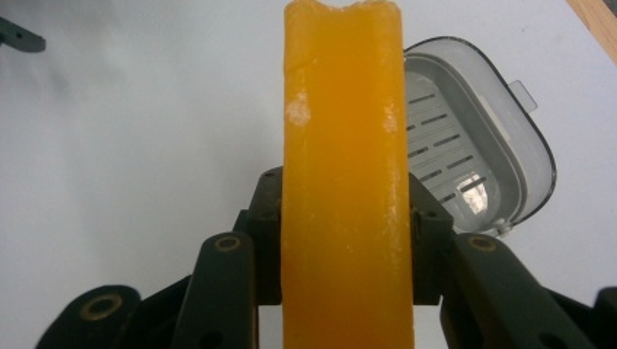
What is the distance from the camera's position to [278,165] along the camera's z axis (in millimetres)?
228

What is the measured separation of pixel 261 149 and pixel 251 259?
168mm

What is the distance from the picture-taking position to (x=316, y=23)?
0.08m

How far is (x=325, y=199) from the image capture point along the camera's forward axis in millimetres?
73

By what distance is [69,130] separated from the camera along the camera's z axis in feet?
0.74

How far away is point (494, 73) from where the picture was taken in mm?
178

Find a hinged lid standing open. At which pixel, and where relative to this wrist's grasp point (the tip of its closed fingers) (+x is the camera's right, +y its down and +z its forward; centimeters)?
(466, 146), offset (9.6, -2.5, 9.6)

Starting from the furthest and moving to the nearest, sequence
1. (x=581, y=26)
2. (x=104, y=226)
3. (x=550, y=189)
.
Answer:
(x=581, y=26)
(x=104, y=226)
(x=550, y=189)

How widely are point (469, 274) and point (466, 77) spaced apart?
0.18 metres

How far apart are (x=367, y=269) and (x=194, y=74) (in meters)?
0.22

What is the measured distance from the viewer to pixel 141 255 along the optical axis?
0.21 meters

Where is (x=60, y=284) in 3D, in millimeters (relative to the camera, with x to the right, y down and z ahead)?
(-159, 71, 202)

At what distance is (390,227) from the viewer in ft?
0.23

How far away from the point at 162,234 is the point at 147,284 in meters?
0.03

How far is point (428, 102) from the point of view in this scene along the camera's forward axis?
213mm

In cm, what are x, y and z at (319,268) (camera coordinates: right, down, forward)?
(0.3, 2.1, 7.1)

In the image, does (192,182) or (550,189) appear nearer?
(550,189)

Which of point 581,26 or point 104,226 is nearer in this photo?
point 104,226
